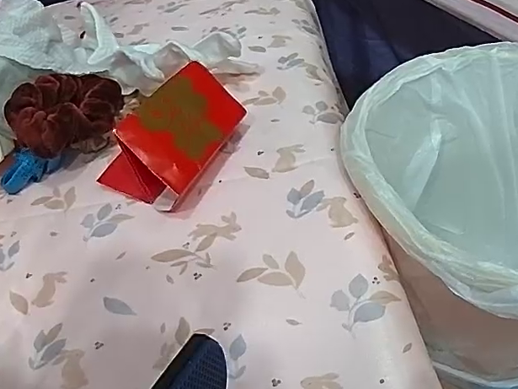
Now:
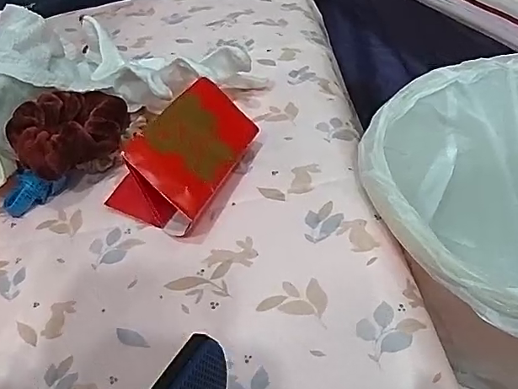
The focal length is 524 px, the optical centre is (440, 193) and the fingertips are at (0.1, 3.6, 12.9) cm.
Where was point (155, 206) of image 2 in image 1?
[145, 183]
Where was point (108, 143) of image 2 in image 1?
[102, 123]
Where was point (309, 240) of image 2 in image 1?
[290, 216]
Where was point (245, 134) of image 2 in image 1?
[233, 116]
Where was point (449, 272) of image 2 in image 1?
[422, 248]
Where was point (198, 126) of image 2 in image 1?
[188, 108]
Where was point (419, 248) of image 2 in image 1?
[394, 224]
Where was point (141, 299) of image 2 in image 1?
[128, 270]
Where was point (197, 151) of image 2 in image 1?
[187, 131]
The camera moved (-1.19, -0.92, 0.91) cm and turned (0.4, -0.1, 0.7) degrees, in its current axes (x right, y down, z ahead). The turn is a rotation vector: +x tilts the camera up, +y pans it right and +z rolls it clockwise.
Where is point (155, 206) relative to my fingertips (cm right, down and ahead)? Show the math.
Match in image 1: (145, 183)
Lens distortion: too large to triangulate
Estimated depth ≈ 26.6 cm
Right of the camera ≈ -16.2 cm
Down from the camera ≈ 0.7 cm
Offset = (right, down, depth) - fingertips = (-16.2, 0.7, 26.6) - (0.1, 3.6, 12.9) = (-16.3, -2.9, 13.7) cm
Is that point where the fingertips would close? no
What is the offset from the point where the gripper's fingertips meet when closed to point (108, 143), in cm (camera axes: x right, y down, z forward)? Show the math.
Match in image 1: (102, 123)
Lens distortion: too large to triangulate
Estimated depth ≈ 28.1 cm
Right of the camera ≈ -20.9 cm
Down from the camera ≈ -3.2 cm
Offset = (right, down, depth) - fingertips = (-20.9, -3.2, 28.1) - (0.1, 3.6, 12.9) = (-21.0, -6.8, 15.2) cm
Is that point where the fingertips would close? no
